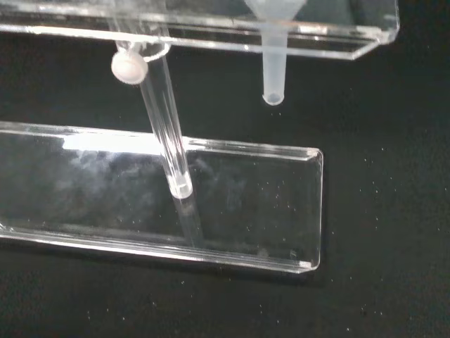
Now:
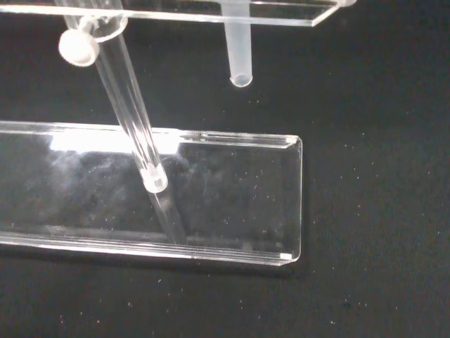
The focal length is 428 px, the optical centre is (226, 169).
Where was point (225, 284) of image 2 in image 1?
[245, 289]
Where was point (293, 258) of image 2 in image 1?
[312, 266]
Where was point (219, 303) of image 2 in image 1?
[239, 306]
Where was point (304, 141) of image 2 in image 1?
[325, 154]
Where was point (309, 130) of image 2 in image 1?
[329, 143]
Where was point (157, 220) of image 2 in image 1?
[181, 224]
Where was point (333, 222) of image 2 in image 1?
[351, 233]
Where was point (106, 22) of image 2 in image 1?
[152, 43]
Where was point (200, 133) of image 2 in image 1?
[224, 143]
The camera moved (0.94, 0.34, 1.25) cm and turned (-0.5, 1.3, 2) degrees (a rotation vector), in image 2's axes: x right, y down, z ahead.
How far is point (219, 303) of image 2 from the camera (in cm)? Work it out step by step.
Same point in image 1: (239, 306)
Lens distortion: small
Without the rotation = (239, 306) rotated by (0.5, -1.3, -2) degrees = (234, 301)
Shift in x = 234 − 219 = 15 px
Pixels from centre = 234 − 226 = 8 px
Depth = (focal length × move right − pixels from centre × move ahead) ÷ shift = (428 × 0.94 − 8 × 1.25) ÷ 15 = (402.32 − 10) ÷ 15 = 392.32 ÷ 15 = 26.2 cm
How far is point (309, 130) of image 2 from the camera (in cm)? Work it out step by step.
Same point in image 1: (329, 143)
Lens distortion: small
Without the rotation = (329, 143) rotated by (0.5, -1.3, -2) degrees = (318, 136)
Shift in x = 318 − 309 = 9 px, too small to triangulate
Estimated depth ≈ 32.3 cm
